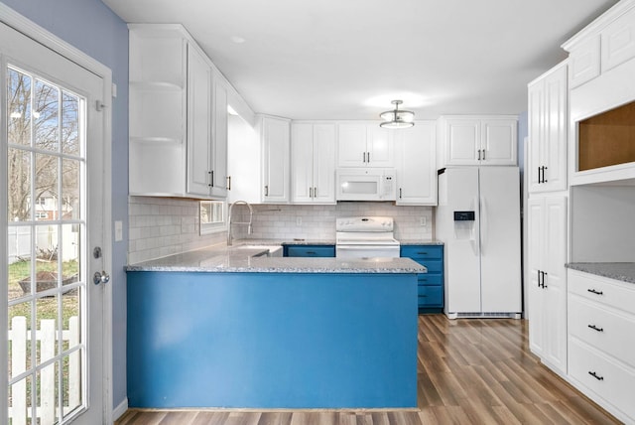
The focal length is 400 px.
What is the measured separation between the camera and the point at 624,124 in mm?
2484

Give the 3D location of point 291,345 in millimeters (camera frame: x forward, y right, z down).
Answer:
(2449, -162, 816)

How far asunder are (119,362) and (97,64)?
5.62ft

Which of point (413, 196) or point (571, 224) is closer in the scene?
point (571, 224)

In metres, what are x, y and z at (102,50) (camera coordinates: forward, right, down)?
(2.20, -1.19, -0.90)

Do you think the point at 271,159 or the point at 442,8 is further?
the point at 271,159

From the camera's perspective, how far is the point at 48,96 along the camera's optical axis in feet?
5.90

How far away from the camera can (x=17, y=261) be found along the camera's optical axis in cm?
163

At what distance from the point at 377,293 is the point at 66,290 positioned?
1.67m

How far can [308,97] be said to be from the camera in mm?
4012

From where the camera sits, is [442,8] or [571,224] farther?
[571,224]

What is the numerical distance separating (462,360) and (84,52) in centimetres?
336

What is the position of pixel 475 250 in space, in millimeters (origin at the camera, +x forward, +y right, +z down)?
(4559, 1816, 438)

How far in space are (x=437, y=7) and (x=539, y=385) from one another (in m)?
2.58

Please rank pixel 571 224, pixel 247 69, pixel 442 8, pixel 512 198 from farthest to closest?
pixel 512 198
pixel 247 69
pixel 571 224
pixel 442 8

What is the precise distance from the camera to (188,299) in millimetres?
2459

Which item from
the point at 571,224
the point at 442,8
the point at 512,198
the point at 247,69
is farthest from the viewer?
the point at 512,198

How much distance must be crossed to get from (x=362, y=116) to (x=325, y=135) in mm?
525

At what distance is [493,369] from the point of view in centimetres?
306

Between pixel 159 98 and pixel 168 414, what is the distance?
76.4 inches

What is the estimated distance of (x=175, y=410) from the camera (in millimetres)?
2451

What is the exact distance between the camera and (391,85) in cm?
360

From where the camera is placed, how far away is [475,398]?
258 cm
